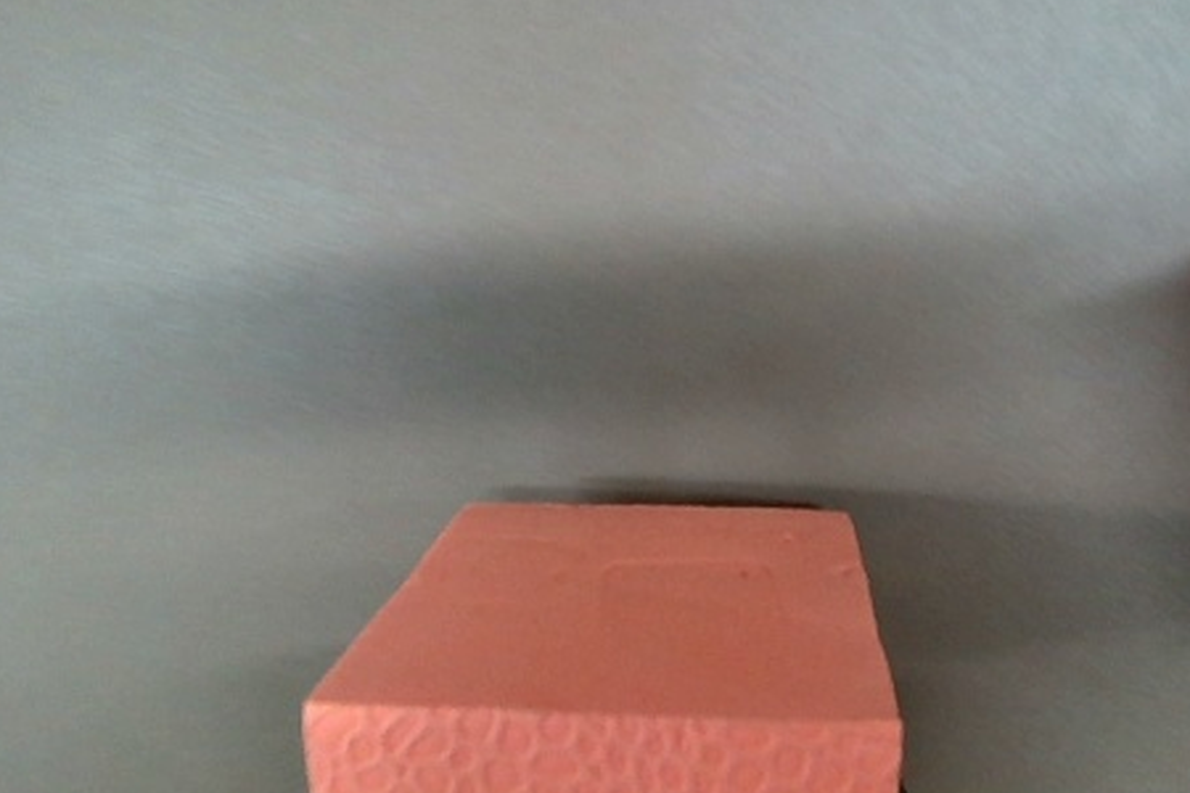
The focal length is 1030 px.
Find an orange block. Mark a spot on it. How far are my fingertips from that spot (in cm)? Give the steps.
Where the fingertips would meet: pixel (645, 746), depth: about 16.4 cm
Orange block: pixel (604, 752), depth: about 9.7 cm
Forward = object depth - fingertip depth = 9.7 - 16.4 = -6.7 cm
Right of the fingertips: about 0.1 cm
Down from the fingertips: about -2.4 cm
Straight-line distance = sqrt(forward^2 + right^2 + down^2) = sqrt((-6.7)^2 + 0.1^2 + (-2.4)^2) = 7.1 cm
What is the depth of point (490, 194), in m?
0.166
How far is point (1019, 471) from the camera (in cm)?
15.9
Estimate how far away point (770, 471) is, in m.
0.166
